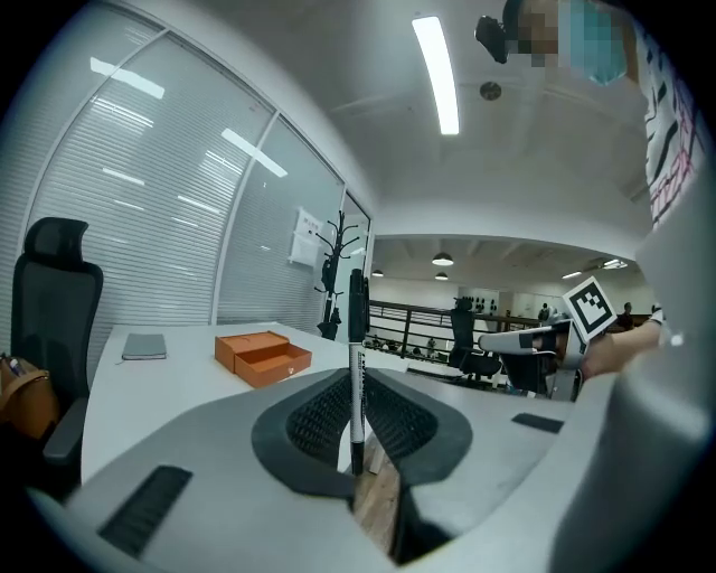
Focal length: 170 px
Could you estimate how far the point at (371, 226) is from the camera?
=> 2.79 m
How far does the point at (368, 143) lie from the point of view of this shot?
=> 2.24 m
From this vantage point, how far off is the point at (272, 223)?
=> 1.14 m
Depth reading at the point at (479, 359)?
=> 1.56 m
The point at (467, 353) — depth?
=> 1.58 m
What is the distance between the point at (416, 366) and the point at (265, 339), measured point to point?
=> 2.45 m
the point at (265, 339) vs the point at (416, 366), which is further away
=> The point at (416, 366)
